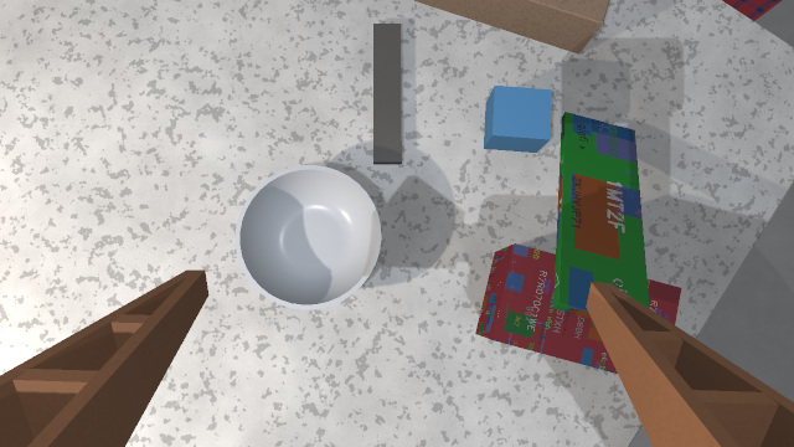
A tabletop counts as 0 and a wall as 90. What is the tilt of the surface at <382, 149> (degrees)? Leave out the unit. 0
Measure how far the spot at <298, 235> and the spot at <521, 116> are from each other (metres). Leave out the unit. 0.173
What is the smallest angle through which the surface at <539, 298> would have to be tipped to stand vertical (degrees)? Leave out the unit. 90
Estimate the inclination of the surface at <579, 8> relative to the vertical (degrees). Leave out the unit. 89
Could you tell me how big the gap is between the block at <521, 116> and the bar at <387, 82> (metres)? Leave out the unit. 0.060
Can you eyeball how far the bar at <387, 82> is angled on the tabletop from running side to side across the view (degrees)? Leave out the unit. 90
